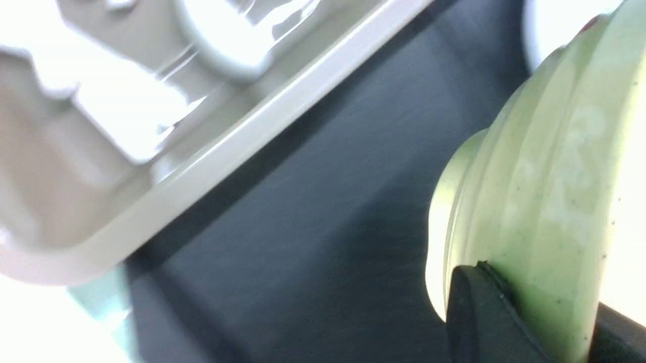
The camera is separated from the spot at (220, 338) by 0.284 m.
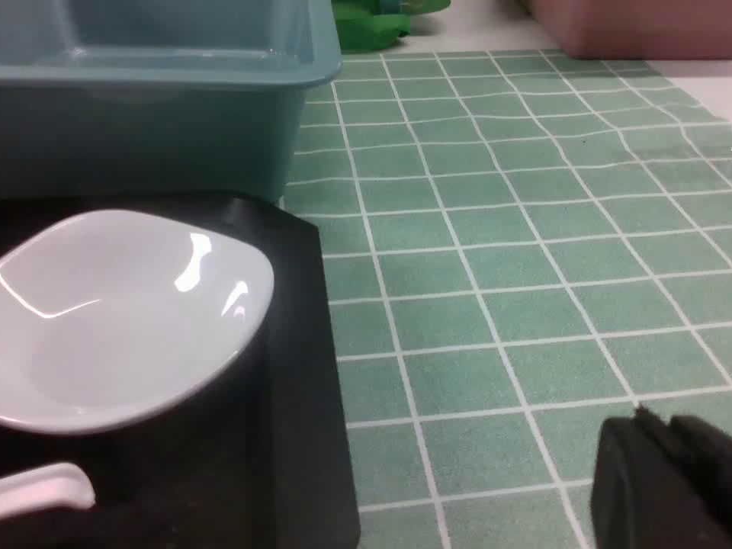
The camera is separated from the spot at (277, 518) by 0.227 m.
